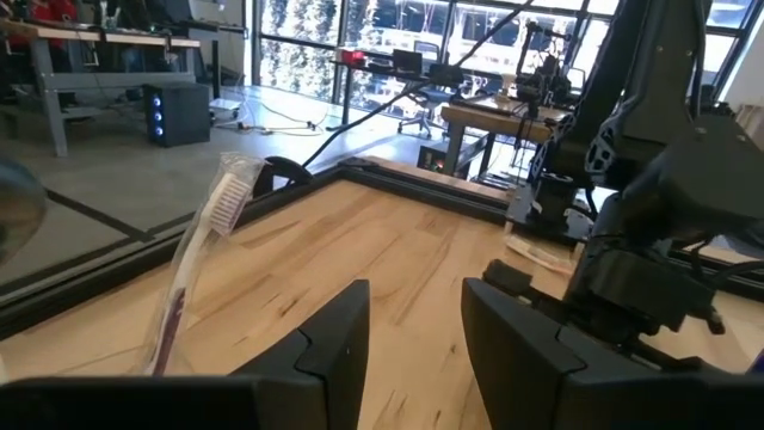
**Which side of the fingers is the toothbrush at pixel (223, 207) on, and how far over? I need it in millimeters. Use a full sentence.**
Compared with the fingertips, the toothbrush at pixel (223, 207) sits off to the side by 97 millimetres to the left.

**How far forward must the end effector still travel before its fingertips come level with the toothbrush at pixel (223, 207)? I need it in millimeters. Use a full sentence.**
Ignoring sideways offset, the toothbrush at pixel (223, 207) is ahead of the fingertips along the approach axis by 100 millimetres.

